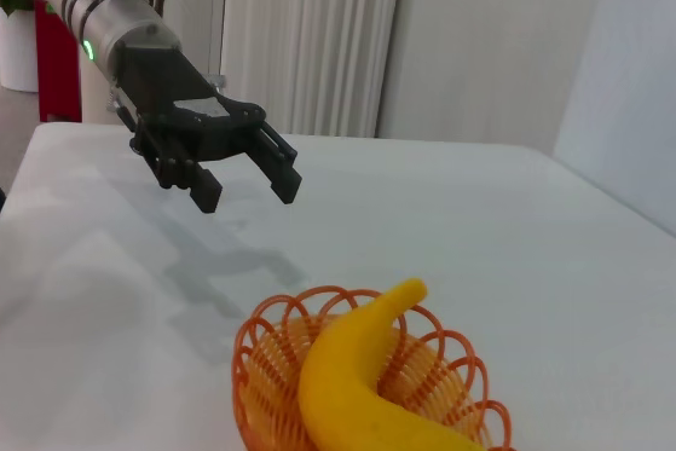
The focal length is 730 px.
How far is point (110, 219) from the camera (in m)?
0.604
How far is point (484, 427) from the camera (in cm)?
36.2
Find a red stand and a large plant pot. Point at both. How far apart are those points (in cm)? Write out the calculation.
Red stand: at (56, 47), depth ≈ 318.5 cm
Large plant pot: at (16, 30), depth ≈ 340.8 cm
Difference in the image plane ≈ 29.2 cm
Depth difference = 340.8 − 318.5 = 22.3 cm
Total distance = √(difference in the image plane² + depth difference²) = √(29.2² + 22.3²) = 36.7 cm
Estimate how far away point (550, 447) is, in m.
0.396
